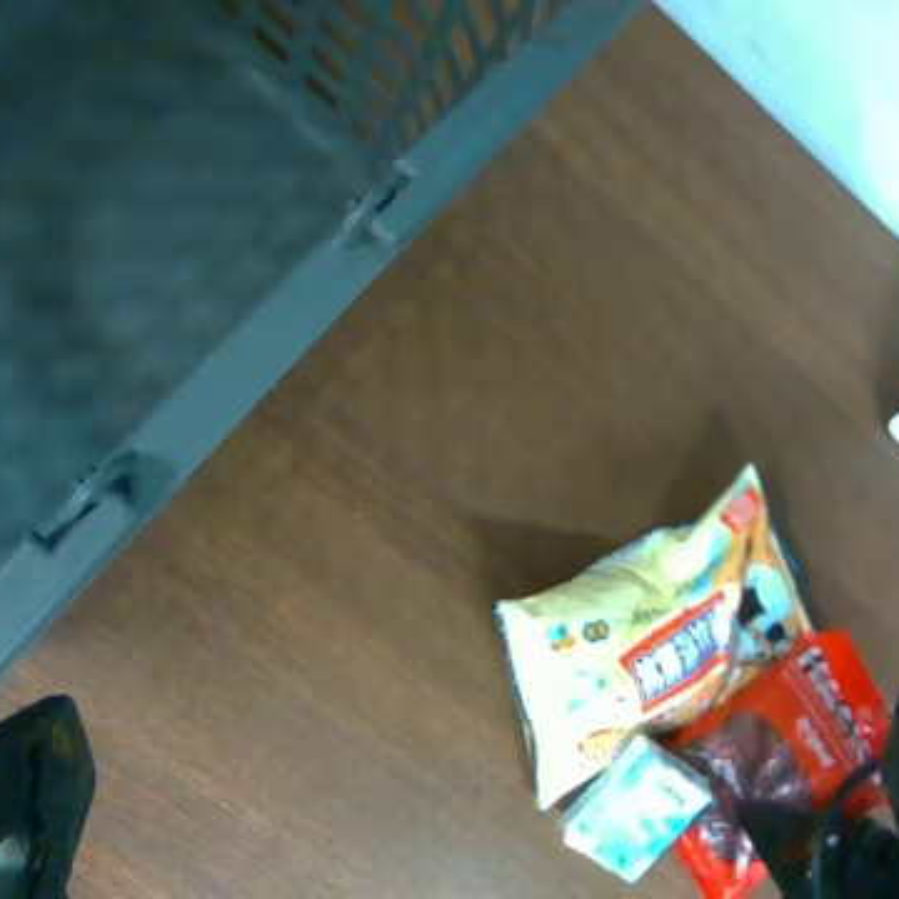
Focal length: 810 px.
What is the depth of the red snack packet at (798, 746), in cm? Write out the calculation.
True size ~ 15.2 cm
Endpoints: (682, 836), (874, 689)
Size in pixels = sqrt((874 - 682)**2 + (836 - 689)**2) = 242 px
Depth = focal length * true size / size in pixels = 810 * 15.2 / 242 = 50.9 cm
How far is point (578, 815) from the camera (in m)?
0.472
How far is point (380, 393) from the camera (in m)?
0.492
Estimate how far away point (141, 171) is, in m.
0.439
